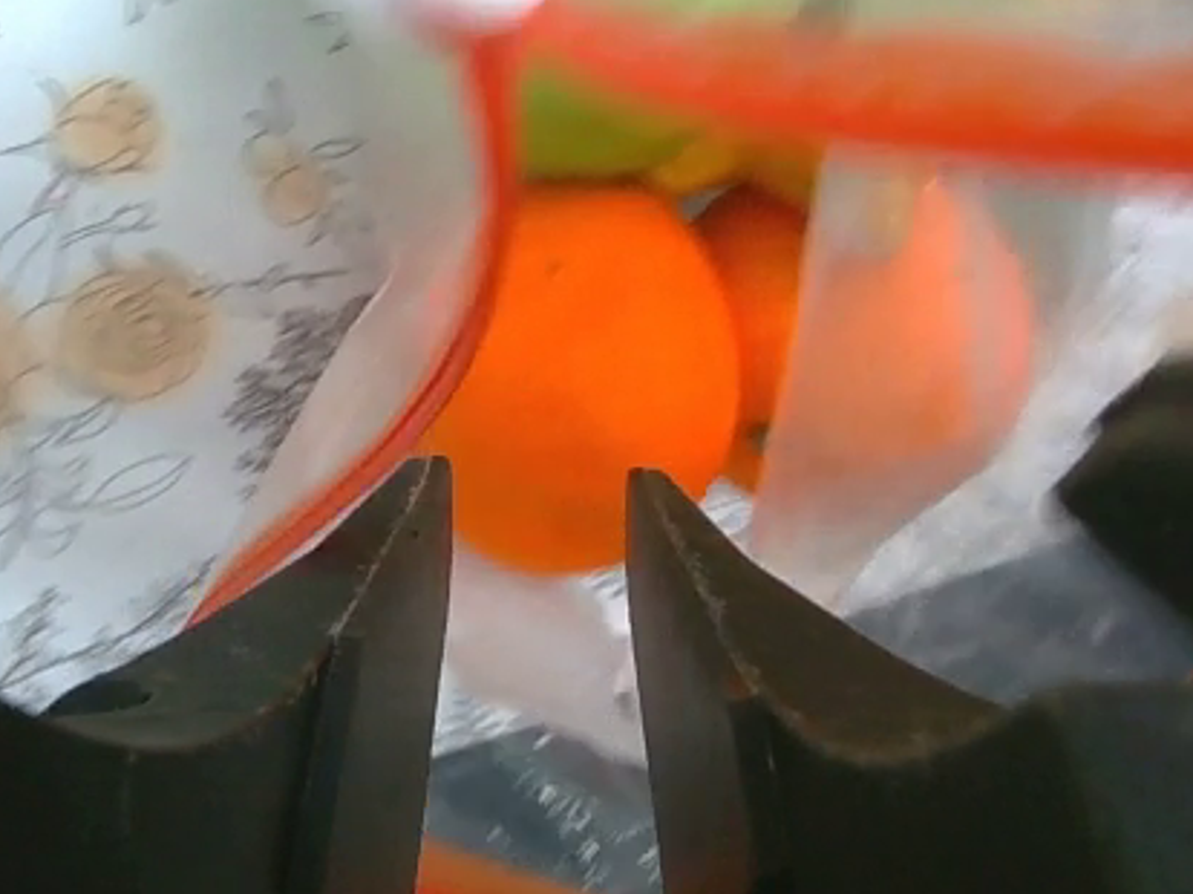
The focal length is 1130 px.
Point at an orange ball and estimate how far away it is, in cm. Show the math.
Location: (603, 373)
Edges: (527, 573), (671, 205)
Span in the image = √((671 - 527)² + (573 - 205)²) = 395 px
Real span ≈ 7.0 cm
Distance from the camera = focal length · real span / span in the image = 1130 · 7.0 / 395 = 20.0 cm
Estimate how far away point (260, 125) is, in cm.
22.7
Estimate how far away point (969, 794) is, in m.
0.037
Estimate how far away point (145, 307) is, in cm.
22.2
